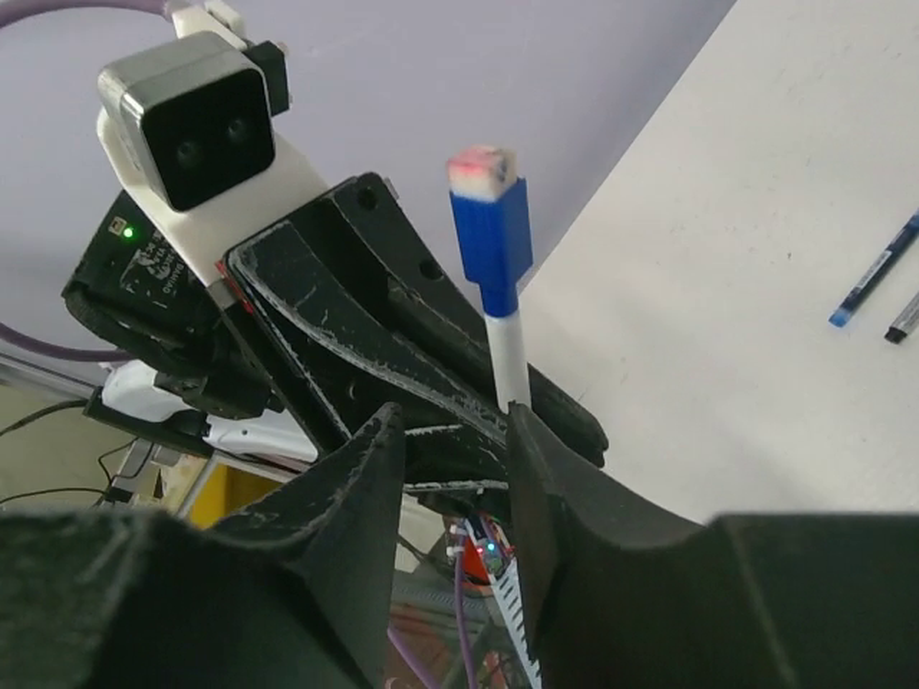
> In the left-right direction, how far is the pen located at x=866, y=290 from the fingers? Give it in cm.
27.7 to the right
